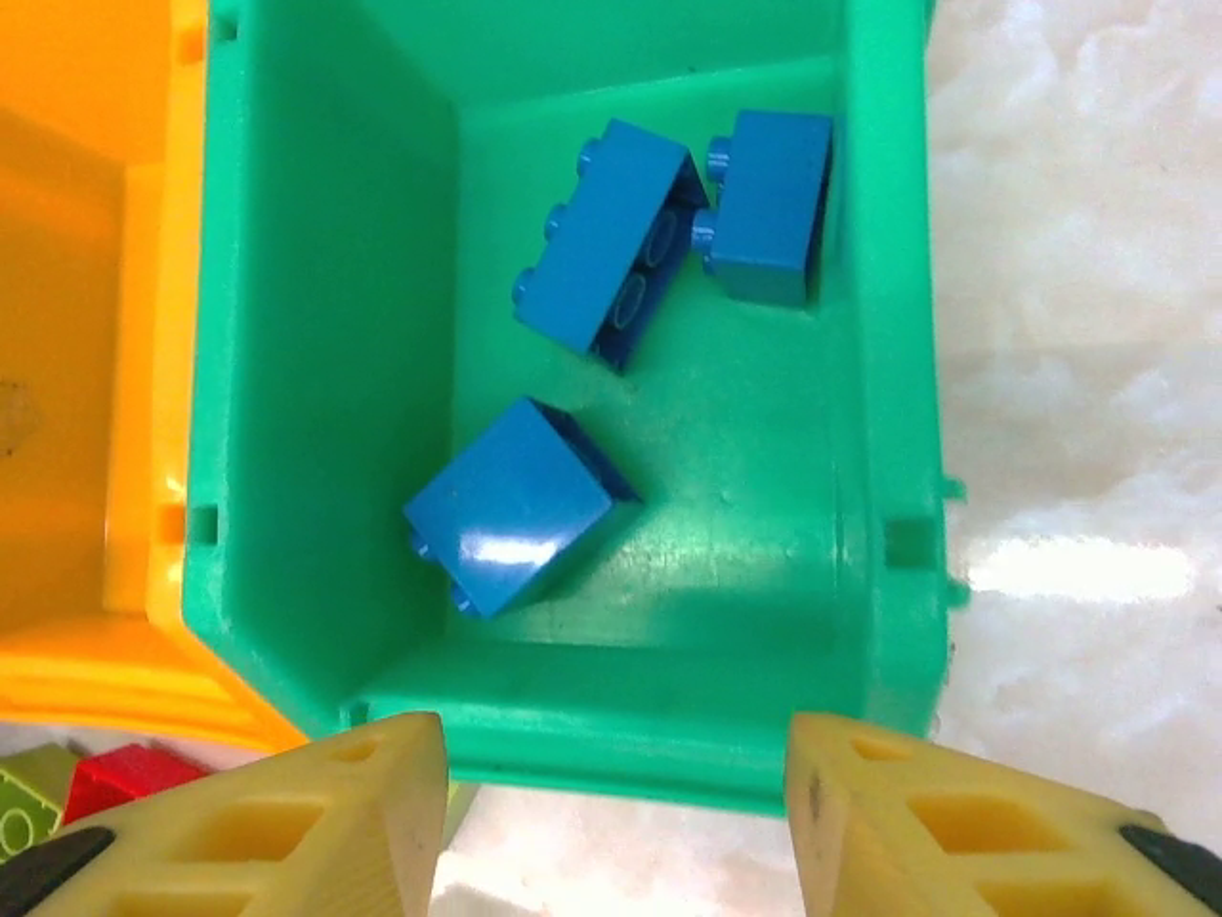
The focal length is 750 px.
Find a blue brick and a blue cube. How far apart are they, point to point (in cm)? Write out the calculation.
Blue brick: pixel (600, 277), depth ≈ 15.7 cm
Blue cube: pixel (757, 243), depth ≈ 15.0 cm
Difference across the image ≈ 3.2 cm
Depth difference = 15.7 - 15.0 = 0.7 cm
Distance = sqrt(difference across the image^2 + depth difference^2) = sqrt(3.2^2 + 0.7^2) = 3.3 cm
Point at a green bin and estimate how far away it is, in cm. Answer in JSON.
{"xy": [396, 138], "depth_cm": 17.6}
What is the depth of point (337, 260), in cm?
15.6
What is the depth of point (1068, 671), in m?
0.159
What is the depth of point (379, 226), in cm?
16.9
